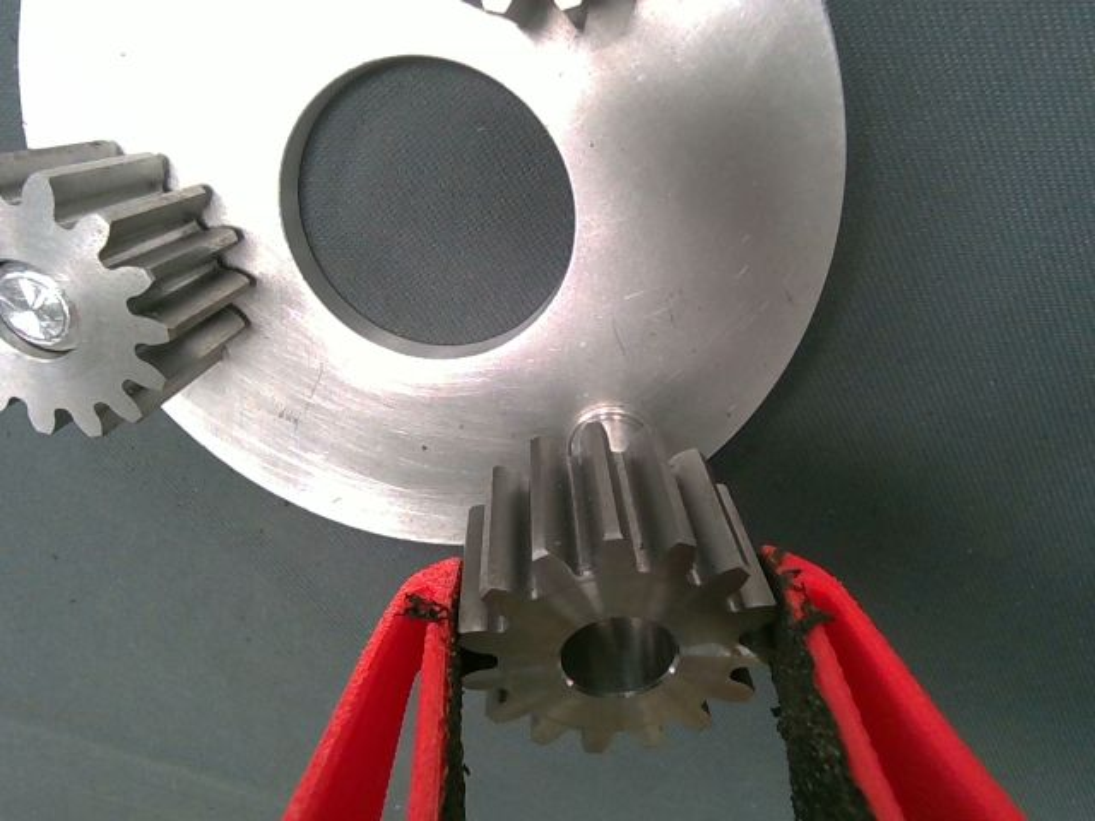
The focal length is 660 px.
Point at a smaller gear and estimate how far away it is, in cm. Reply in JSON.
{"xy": [611, 614], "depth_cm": 8.2}
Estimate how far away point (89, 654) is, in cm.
17.7
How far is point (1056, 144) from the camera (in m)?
0.108
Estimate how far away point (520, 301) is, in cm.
12.3
